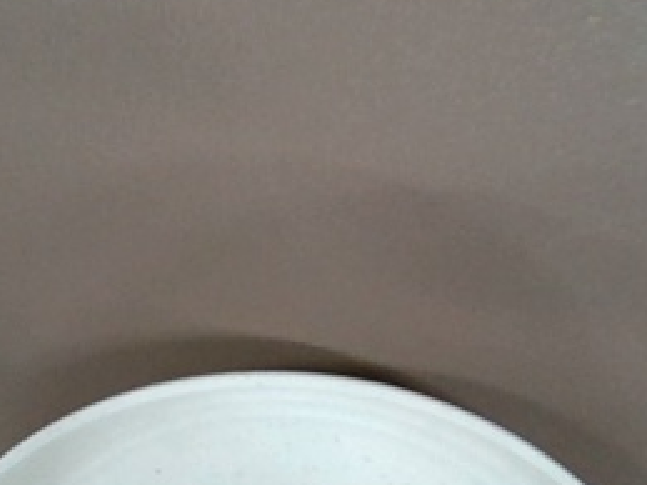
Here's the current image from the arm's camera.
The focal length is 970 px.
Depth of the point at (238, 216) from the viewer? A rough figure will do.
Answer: around 22 cm
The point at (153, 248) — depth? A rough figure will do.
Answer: around 22 cm
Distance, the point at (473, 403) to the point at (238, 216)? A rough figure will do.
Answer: around 7 cm
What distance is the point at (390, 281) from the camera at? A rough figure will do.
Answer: around 22 cm
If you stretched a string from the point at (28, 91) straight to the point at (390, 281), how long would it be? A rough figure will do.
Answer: around 9 cm
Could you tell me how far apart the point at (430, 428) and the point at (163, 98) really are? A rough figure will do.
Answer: around 10 cm
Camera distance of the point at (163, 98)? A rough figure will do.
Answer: around 22 cm
